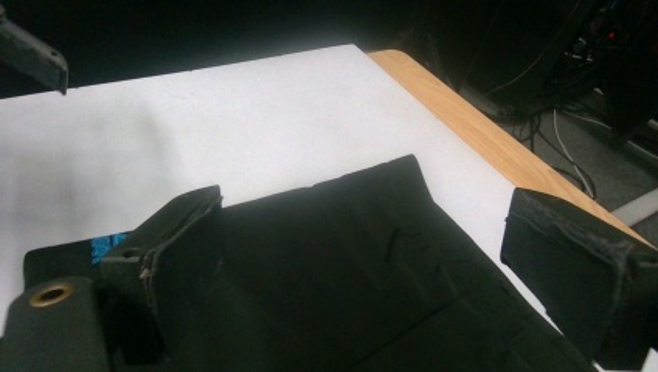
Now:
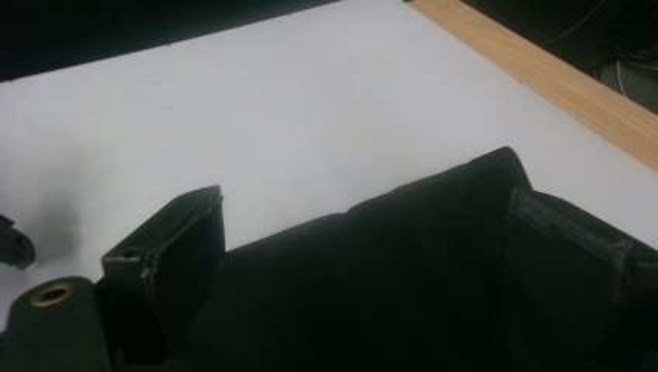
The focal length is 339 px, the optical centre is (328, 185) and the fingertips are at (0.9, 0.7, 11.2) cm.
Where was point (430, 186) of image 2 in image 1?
[363, 175]
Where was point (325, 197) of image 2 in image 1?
[297, 179]
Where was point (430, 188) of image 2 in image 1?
[363, 176]
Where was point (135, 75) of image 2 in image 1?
[169, 91]
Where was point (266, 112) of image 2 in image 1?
[260, 124]
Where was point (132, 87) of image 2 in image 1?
[167, 99]
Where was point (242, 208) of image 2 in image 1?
[241, 182]
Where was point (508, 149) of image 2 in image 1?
[412, 156]
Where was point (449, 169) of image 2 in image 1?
[375, 166]
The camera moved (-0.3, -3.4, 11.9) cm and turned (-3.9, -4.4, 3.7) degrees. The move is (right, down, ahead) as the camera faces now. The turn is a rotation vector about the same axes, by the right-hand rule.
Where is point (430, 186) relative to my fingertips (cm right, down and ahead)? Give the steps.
Same point in image 1: (363, 175)
Lens distortion: small
Without the rotation = (363, 175) rotated by (3.9, 4.4, -3.7) degrees = (388, 148)
Parallax in x = 388 - 430 = -42 px
Pixels from centre = 388 - 328 = 60 px
Depth = (focal length * move right - pixels from centre * move ahead) / parallax = (339 * (-0.3) - 60 * 11.9) / (-42) = (-101.7 - 714) / (-42) = -815.7 / (-42) = 19.4 cm
Right of the camera = (x - centre x) * depth / focal length = (430 - 328) * 19.4 / 339 = 5.8 cm
Down from the camera = (y - centre y) * depth / focal length = (186 - 185) * 19.4 / 339 = 0.1 cm
Offset = (right, down, depth) - fingertips = (5.8, 0.1, 19.4) - (0.9, 0.7, 11.2) = (4.9, -0.6, 8.2) cm
Between the fingers? no
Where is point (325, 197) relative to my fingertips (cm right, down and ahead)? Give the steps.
Same point in image 1: (297, 179)
Lens distortion: small
Without the rotation = (297, 179) rotated by (3.9, 4.4, -3.7) degrees = (322, 157)
Parallax in y = 157 - 197 = -40 px
Pixels from centre = 157 - 185 = -28 px
Depth = (focal length * move down - pixels from centre * move ahead) / parallax = (339 * (-3.4) - (-28) * 11.9) / (-40) = (-1152.6 - (-333.2)) / (-40) = -819.4 / (-40) = 20.5 cm
Right of the camera = (x - centre x) * depth / focal length = (325 - 328) * 20.5 / 339 = -0.2 cm
Down from the camera = (y - centre y) * depth / focal length = (197 - 185) * 20.5 / 339 = 0.7 cm
Offset = (right, down, depth) - fingertips = (-0.2, 0.7, 20.5) - (0.9, 0.7, 11.2) = (-1.1, 0.0, 9.3) cm
Between the fingers? no
